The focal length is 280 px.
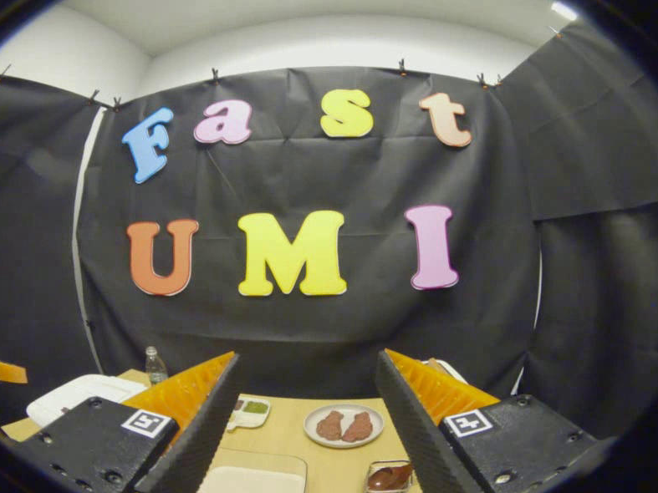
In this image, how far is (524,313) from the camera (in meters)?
0.791

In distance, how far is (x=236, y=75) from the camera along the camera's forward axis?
909mm

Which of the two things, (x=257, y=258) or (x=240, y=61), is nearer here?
(x=257, y=258)

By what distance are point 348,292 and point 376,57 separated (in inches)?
51.02

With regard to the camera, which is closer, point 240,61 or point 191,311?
point 191,311

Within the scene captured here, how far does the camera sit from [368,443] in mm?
473

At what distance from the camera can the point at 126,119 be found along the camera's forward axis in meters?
0.843

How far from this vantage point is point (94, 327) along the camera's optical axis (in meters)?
0.768

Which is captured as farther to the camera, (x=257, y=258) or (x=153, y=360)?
(x=257, y=258)

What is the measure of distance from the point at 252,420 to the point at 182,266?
0.626 m

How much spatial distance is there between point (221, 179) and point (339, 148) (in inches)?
17.74

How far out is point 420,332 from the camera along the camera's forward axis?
0.829 meters

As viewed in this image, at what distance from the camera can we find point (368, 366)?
2.706ft

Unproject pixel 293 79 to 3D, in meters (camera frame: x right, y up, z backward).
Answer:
(-0.132, 0.816, -0.936)

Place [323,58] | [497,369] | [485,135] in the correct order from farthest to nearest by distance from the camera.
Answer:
1. [323,58]
2. [485,135]
3. [497,369]

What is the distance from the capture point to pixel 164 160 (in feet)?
2.774

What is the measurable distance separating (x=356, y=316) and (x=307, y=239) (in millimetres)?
331

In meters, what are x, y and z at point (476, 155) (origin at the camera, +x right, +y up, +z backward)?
(0.593, 0.409, -0.886)

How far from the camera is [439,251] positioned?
2.827 ft

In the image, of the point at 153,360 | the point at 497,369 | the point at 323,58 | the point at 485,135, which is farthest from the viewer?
the point at 323,58

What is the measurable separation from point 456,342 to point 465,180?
656 mm

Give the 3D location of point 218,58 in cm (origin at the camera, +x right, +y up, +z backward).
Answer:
(-60.3, 125.8, -107.9)

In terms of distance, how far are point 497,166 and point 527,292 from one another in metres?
0.568
